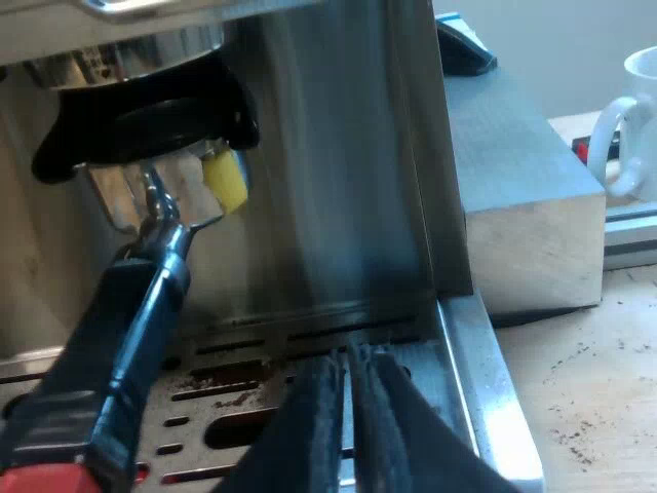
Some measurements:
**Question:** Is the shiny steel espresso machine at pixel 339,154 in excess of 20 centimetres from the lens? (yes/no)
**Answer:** Yes.

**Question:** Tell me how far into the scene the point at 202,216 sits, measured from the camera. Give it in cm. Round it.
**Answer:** 23 centimetres from the camera.

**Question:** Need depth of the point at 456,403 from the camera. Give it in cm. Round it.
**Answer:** 27 centimetres.

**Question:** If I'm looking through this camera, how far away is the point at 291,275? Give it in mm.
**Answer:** I'd say 327 millimetres.

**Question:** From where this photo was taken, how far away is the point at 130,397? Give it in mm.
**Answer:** Approximately 166 millimetres.

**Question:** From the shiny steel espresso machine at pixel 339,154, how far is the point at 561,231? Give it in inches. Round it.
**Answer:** Approximately 6 inches.

